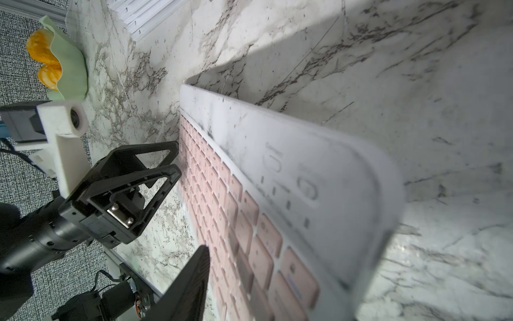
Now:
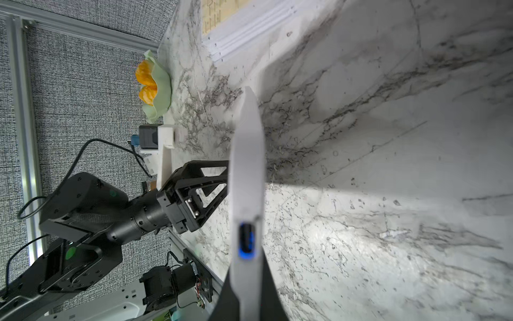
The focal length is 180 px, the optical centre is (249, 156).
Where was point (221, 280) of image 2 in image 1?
[162, 294]
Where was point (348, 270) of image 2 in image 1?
hidden
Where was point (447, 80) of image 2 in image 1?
[371, 54]
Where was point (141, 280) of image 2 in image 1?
[55, 317]
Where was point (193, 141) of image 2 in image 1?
[118, 136]
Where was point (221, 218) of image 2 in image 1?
[157, 225]
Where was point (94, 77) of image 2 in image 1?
out of view
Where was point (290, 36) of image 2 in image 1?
[212, 1]
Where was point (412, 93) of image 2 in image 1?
[339, 69]
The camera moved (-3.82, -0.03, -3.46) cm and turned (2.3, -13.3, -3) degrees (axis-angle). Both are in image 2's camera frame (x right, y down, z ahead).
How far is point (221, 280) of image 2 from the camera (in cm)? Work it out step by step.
Match in image 1: (162, 294)
Lens distortion: small, but non-square pixels can throw off triangulation
Depth: about 43.8 cm
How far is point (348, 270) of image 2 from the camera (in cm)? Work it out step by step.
Match in image 1: hidden, so can't triangulate
Depth: about 19.5 cm
